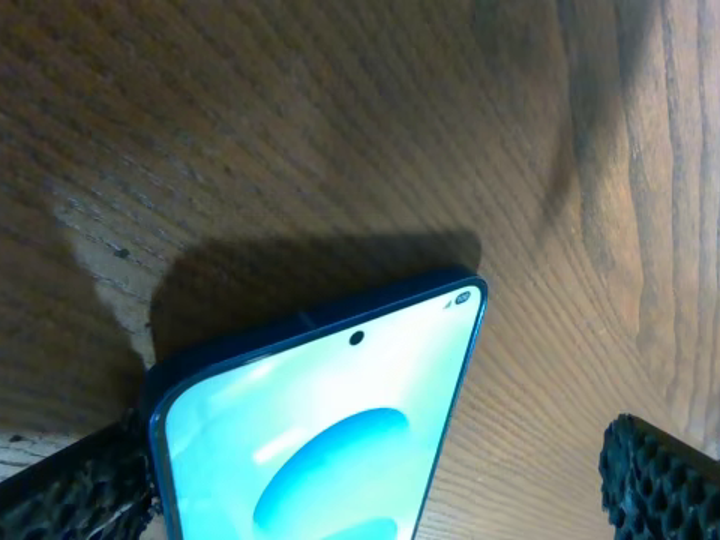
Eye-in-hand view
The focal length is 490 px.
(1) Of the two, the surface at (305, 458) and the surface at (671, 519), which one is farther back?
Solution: surface at (305, 458)
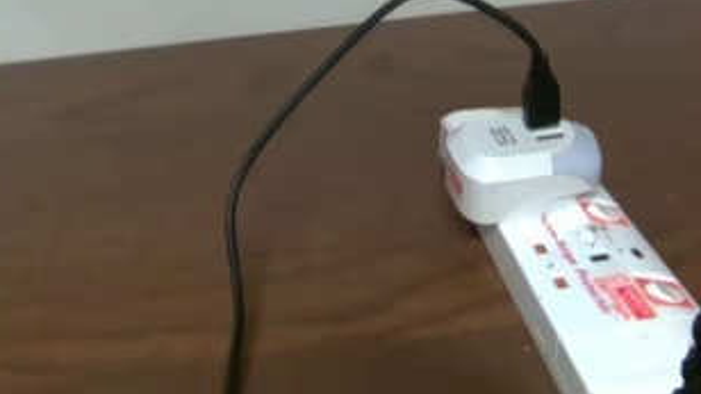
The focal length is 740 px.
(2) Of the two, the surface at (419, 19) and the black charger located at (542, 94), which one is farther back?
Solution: surface at (419, 19)
